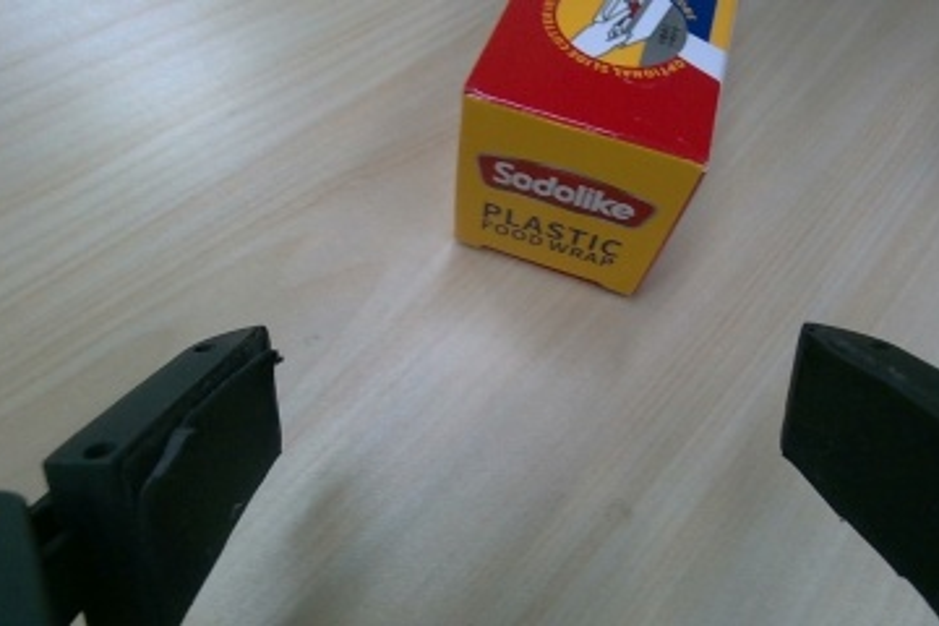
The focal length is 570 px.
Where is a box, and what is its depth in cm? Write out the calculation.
Location: (590, 95)
Endpoints: (462, 108), (708, 152)
Apparent size = sqrt((708 - 462)**2 + (152 - 108)**2) = 250 px
True size ~ 5.3 cm
Depth = focal length * true size / apparent size = 570 * 5.3 / 250 = 12.1 cm
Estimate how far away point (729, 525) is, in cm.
13.5
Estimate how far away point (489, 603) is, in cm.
12.2
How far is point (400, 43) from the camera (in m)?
0.198
